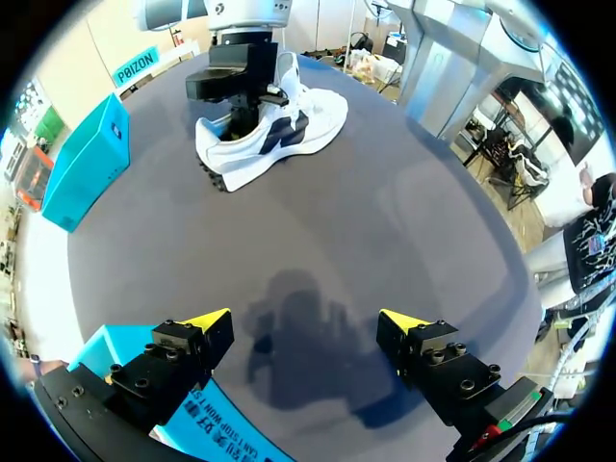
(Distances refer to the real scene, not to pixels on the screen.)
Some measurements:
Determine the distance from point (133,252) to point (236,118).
29.6 cm
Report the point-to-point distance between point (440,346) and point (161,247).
36.8 cm
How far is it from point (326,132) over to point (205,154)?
20.2 cm
